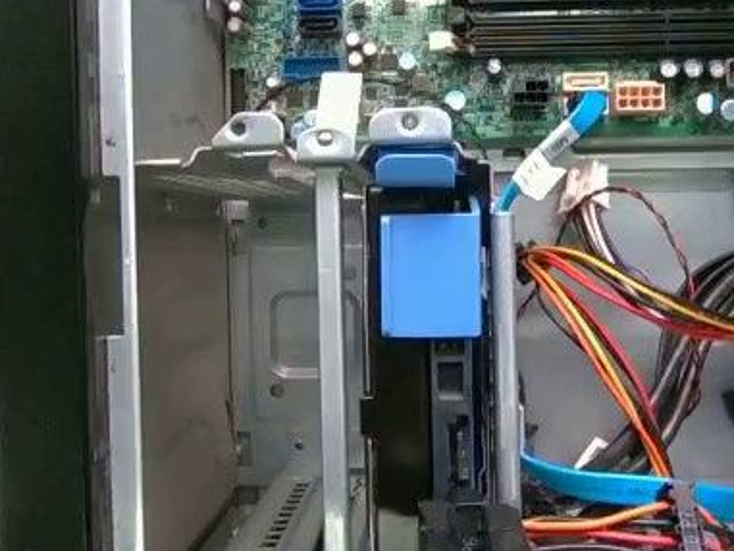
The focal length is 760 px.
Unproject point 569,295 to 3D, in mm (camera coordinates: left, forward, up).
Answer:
(-66, 247, -7)

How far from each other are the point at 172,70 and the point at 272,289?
10.4 centimetres

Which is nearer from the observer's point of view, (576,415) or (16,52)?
(16,52)

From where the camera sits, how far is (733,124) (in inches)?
11.32

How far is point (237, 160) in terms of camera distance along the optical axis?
17.7 cm

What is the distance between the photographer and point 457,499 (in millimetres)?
169

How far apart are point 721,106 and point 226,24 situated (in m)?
0.196

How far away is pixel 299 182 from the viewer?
0.767 feet

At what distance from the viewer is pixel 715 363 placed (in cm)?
30.8

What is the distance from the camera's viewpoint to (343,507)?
16.9 cm

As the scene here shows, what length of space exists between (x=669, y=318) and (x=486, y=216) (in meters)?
0.098

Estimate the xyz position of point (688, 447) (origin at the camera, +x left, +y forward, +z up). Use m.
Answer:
(-0.135, 0.312, -0.072)

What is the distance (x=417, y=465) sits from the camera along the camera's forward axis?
168 mm

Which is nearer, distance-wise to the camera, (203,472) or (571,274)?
(571,274)

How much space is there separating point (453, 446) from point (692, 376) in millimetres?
122

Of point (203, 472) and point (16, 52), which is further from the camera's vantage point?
point (203, 472)

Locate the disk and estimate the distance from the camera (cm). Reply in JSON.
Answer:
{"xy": [430, 274], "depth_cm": 16.1}

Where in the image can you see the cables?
(642,409)

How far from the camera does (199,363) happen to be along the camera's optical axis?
27.8 centimetres
